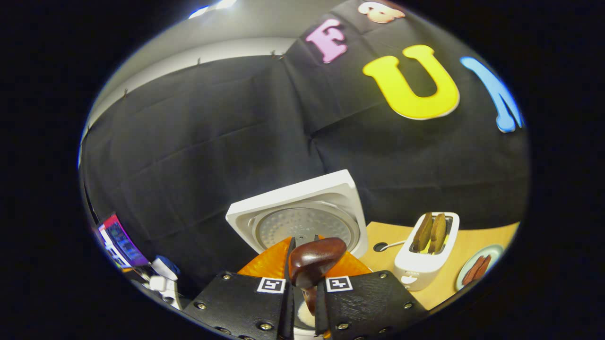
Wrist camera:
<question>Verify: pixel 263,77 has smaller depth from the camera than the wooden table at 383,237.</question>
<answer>No</answer>
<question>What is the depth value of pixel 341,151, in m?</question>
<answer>0.631 m</answer>
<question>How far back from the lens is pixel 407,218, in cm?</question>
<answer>49.2 cm</answer>
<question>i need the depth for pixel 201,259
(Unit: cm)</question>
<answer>72.1 cm</answer>
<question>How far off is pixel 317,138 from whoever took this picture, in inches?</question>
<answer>27.3 in</answer>
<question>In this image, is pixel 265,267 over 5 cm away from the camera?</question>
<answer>Yes</answer>
